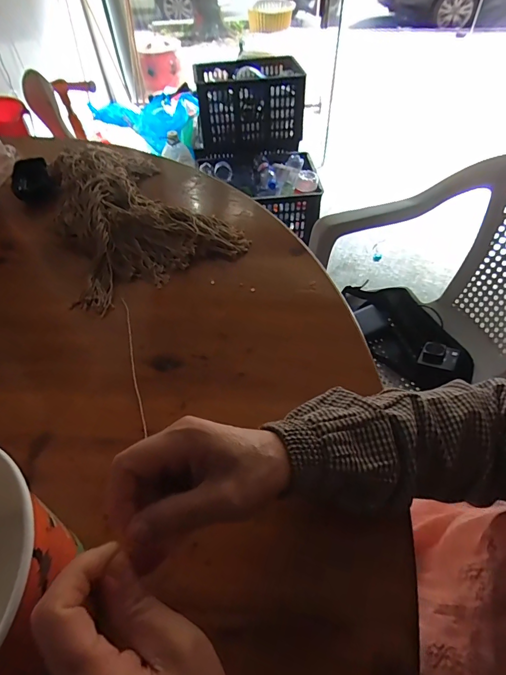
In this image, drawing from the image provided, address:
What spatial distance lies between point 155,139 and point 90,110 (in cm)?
40.6

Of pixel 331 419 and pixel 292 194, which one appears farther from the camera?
pixel 292 194

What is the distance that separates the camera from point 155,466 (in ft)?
0.712

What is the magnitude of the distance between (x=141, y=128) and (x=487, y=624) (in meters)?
2.282

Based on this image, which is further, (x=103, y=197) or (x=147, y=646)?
(x=103, y=197)

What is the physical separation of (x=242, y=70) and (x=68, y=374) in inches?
63.00

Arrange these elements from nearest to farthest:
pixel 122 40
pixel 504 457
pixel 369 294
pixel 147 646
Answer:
1. pixel 147 646
2. pixel 504 457
3. pixel 369 294
4. pixel 122 40

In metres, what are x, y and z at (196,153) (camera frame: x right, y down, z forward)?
(-0.251, -0.819, 1.727)

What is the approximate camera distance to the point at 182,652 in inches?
7.04

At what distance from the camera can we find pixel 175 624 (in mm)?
188

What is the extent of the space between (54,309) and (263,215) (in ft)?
1.054

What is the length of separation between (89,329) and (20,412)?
11.8 cm

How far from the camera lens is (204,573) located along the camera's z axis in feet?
0.978

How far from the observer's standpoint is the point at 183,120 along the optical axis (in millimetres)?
1862

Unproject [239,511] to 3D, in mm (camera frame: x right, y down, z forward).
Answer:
(-8, 98, 218)

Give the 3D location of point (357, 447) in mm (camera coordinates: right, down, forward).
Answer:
(74, 78, 274)

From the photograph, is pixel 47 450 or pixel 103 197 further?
pixel 103 197

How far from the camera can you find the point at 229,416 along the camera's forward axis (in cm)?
39.2

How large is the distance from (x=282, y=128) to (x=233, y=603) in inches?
66.55

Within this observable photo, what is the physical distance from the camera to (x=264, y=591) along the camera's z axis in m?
0.294

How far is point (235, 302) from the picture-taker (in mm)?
488

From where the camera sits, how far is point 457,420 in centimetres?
30.9

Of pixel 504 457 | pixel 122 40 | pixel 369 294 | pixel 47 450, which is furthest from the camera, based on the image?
pixel 122 40
